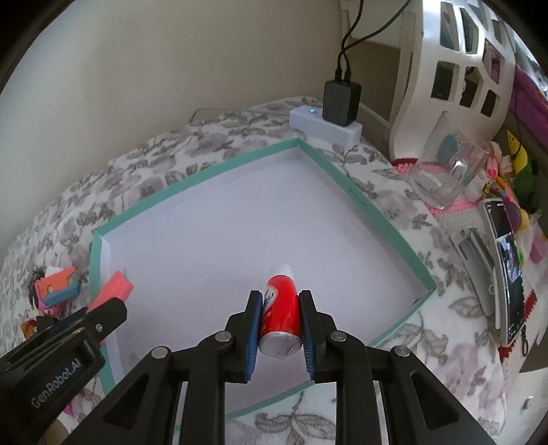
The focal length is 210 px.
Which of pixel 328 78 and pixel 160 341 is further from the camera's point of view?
pixel 328 78

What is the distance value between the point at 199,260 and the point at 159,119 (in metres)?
0.388

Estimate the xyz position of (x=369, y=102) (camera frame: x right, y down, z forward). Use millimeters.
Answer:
(206, -311, 366)

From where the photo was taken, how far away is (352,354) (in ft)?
0.217

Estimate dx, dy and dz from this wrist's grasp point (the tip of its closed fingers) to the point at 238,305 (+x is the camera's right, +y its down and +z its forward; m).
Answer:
(-0.034, 0.016, 0.039)

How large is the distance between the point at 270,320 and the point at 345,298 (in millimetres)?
90

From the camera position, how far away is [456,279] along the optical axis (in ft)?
0.525

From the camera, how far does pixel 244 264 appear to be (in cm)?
18.8

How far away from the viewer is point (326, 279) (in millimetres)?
175

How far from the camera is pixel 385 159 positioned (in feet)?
0.863

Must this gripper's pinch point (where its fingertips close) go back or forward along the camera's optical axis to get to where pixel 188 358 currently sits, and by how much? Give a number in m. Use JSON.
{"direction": "back", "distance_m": 0.061}

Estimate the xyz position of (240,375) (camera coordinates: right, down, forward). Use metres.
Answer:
(-0.013, 0.048, 0.064)

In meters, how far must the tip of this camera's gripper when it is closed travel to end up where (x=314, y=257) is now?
0.070

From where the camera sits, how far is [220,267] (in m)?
0.188

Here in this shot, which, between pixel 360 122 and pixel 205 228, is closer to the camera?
pixel 205 228

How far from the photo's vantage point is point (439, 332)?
0.449 feet

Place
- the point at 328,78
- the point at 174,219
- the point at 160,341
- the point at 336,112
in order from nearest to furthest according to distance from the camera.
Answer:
the point at 160,341 → the point at 174,219 → the point at 336,112 → the point at 328,78

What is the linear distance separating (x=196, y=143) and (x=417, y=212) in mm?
351

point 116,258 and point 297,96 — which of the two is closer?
point 116,258

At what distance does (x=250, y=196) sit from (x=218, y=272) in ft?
0.309

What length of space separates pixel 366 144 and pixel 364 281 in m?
0.229

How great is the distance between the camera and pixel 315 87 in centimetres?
41.3

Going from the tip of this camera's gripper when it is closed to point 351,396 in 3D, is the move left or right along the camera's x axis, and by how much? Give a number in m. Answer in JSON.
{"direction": "right", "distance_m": 0.021}

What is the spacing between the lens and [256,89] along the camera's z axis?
1.259 feet

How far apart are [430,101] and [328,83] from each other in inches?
6.05

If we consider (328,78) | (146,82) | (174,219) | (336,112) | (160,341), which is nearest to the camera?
(160,341)

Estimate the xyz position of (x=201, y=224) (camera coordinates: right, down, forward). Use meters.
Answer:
(-0.082, -0.018, 0.215)
